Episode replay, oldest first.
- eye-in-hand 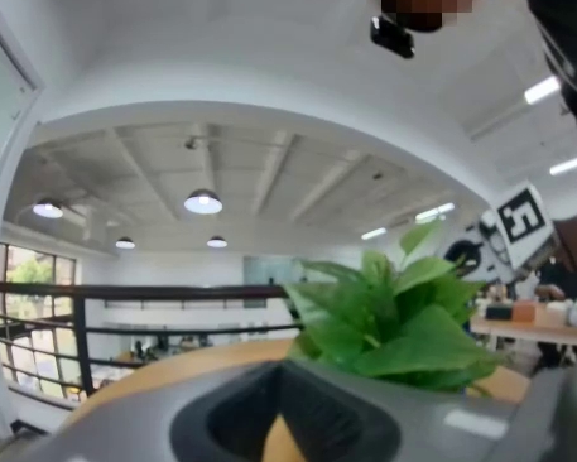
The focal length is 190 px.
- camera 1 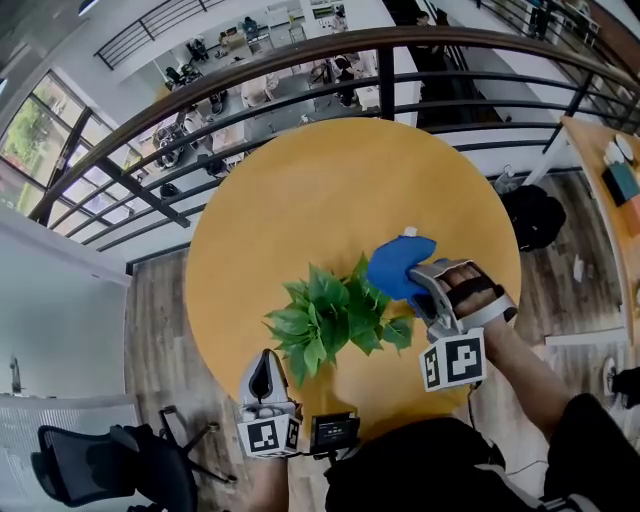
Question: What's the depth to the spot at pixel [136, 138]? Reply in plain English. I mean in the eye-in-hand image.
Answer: That's 9.2 ft.

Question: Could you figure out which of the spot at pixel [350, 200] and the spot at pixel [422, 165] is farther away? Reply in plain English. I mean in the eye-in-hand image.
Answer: The spot at pixel [350, 200] is farther.

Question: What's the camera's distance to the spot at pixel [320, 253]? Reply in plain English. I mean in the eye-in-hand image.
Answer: Approximately 23.2 ft.

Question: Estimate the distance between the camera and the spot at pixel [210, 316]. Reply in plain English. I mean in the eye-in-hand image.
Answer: 18.9 ft from the camera.

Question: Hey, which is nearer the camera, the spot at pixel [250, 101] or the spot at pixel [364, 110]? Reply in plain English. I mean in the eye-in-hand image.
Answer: The spot at pixel [250, 101].

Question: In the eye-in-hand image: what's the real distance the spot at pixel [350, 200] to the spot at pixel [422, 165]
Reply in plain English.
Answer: Looks like 12.1 ft.

